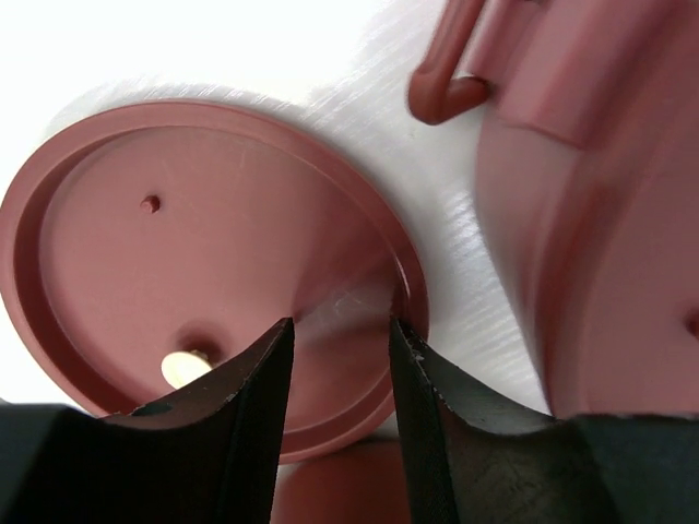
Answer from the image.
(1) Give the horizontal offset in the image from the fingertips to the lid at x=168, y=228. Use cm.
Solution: left by 5.7 cm
